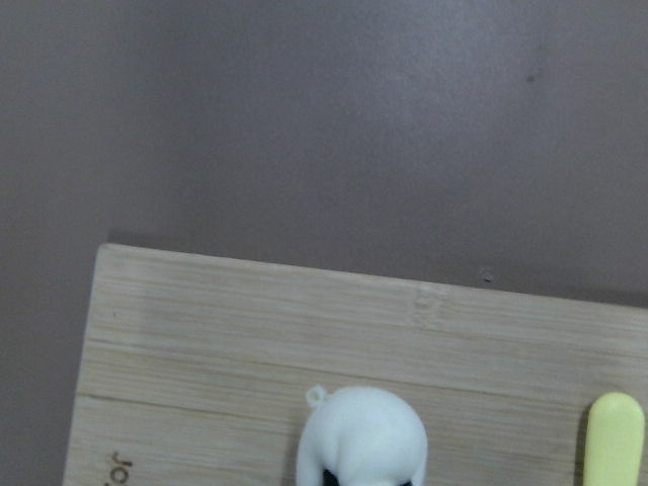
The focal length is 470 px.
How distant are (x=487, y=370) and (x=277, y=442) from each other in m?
0.098

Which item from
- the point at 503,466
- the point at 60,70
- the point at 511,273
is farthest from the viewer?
the point at 60,70

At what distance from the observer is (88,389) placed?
0.215m

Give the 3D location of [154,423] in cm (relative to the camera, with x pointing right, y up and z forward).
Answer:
(-7.7, -8.2, 21.1)

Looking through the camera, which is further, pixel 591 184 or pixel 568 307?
pixel 591 184

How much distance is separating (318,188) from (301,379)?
9.2 centimetres

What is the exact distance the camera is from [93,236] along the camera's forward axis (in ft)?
0.786

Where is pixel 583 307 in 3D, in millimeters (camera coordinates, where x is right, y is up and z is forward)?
(115, -29, 208)

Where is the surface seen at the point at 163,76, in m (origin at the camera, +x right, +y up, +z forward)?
(-0.084, 0.086, 0.244)

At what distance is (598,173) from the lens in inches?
9.01

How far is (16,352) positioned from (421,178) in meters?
0.223

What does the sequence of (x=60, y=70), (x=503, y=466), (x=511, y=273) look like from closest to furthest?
1. (x=503, y=466)
2. (x=511, y=273)
3. (x=60, y=70)

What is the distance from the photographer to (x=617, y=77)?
0.232m

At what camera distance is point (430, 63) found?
23.7 cm

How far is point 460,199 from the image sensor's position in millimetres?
231

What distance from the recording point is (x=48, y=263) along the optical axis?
240 mm

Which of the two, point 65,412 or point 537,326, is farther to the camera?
point 65,412

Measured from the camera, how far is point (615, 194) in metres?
0.228

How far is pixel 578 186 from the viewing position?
0.751 feet

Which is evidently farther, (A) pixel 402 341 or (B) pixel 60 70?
(B) pixel 60 70

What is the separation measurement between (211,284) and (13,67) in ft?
0.537

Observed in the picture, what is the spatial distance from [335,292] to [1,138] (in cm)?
19.5

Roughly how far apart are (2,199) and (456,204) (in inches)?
9.19
